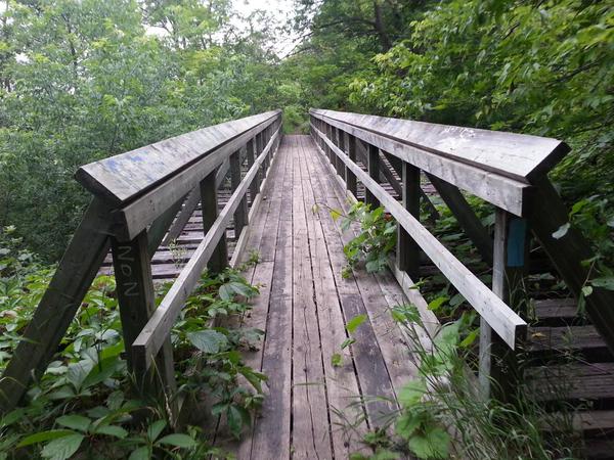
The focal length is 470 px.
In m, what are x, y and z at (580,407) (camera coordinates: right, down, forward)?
(1.07, 0.70, 1.85)

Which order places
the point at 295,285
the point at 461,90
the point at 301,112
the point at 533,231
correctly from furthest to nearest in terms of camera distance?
1. the point at 301,112
2. the point at 461,90
3. the point at 295,285
4. the point at 533,231

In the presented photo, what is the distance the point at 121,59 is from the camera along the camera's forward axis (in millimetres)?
9914

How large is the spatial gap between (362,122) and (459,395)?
329 centimetres

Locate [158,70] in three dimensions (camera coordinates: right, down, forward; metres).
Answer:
(-3.44, -3.70, 10.91)

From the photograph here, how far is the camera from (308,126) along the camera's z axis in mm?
27266

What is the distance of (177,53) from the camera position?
16.9 metres

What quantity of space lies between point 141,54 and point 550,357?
10.4 meters

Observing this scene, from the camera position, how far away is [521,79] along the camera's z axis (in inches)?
99.4

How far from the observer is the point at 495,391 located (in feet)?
5.52

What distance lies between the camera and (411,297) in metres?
2.85

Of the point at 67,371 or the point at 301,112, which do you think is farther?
the point at 301,112

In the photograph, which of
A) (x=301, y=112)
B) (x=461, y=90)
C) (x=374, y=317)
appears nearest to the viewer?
(x=374, y=317)

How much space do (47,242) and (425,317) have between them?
31.8ft

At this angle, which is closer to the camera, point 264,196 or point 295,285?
point 295,285

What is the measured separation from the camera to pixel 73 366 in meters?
1.66

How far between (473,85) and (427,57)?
0.50 meters

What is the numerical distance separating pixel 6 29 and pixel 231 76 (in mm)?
16864

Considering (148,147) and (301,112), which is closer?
(148,147)

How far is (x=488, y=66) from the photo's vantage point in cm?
395

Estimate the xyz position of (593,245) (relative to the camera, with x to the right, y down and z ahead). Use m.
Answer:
(1.49, 0.08, 2.45)

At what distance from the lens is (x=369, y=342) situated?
2498mm

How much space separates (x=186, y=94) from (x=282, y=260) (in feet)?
29.5
